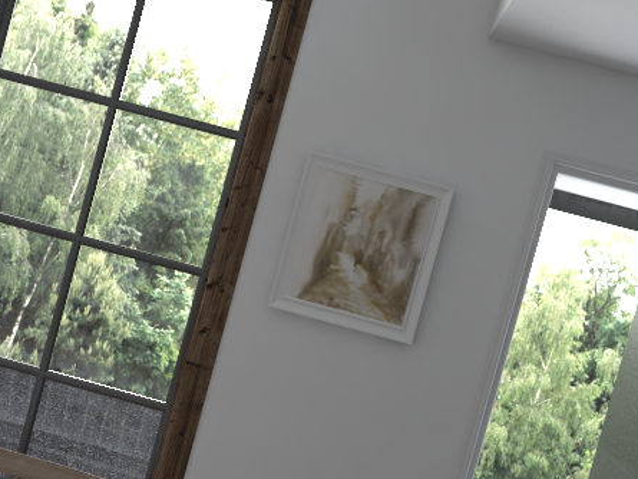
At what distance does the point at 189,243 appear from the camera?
3882mm

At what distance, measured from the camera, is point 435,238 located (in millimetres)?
3692

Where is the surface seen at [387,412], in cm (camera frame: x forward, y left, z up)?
(372, -20, -51)

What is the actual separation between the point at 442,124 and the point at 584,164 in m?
0.42

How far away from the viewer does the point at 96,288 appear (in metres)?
3.89

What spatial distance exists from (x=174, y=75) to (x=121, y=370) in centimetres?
92

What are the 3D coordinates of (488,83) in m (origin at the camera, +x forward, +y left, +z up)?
(3.71, -0.49, 0.45)

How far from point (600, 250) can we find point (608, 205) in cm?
15

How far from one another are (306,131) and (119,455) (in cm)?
115

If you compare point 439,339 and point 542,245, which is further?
point 542,245

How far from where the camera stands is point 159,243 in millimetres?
3885

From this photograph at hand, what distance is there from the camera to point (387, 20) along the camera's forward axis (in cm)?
372

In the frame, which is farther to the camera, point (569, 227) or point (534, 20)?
point (569, 227)

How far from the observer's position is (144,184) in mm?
3889

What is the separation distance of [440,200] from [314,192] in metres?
0.37

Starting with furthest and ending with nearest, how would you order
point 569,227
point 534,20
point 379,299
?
point 569,227
point 379,299
point 534,20

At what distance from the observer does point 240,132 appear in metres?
3.87

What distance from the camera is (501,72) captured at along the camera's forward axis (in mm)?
3709

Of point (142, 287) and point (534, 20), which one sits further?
point (142, 287)

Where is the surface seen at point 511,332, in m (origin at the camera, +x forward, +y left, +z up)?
(3.71, -0.56, -0.27)

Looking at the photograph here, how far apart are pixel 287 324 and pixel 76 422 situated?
0.75 metres

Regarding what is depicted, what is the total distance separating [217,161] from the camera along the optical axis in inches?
153

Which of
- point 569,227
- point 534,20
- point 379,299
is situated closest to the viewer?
point 534,20
